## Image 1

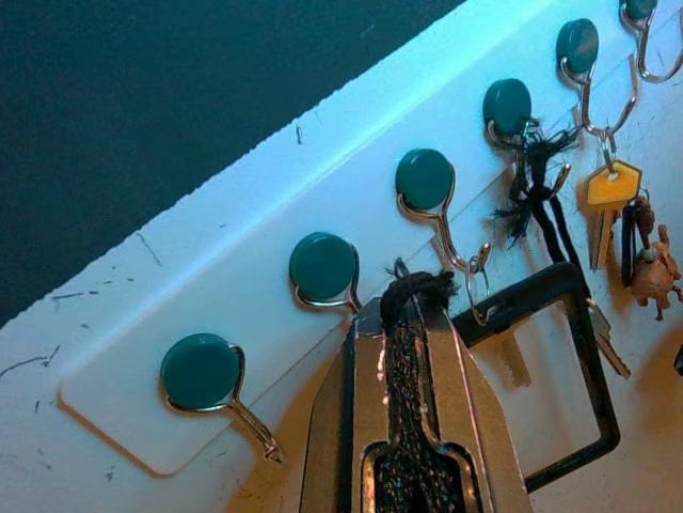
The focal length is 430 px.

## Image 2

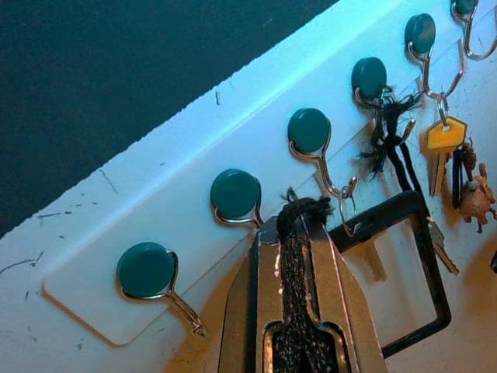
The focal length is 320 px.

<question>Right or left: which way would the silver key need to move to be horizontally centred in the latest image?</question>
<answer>left</answer>
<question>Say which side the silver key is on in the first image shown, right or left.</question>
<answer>right</answer>
